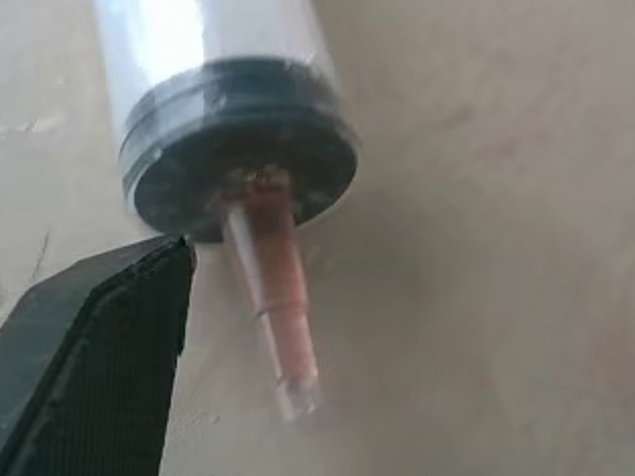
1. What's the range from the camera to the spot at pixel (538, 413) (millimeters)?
118
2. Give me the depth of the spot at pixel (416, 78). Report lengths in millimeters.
149
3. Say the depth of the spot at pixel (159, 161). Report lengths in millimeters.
106
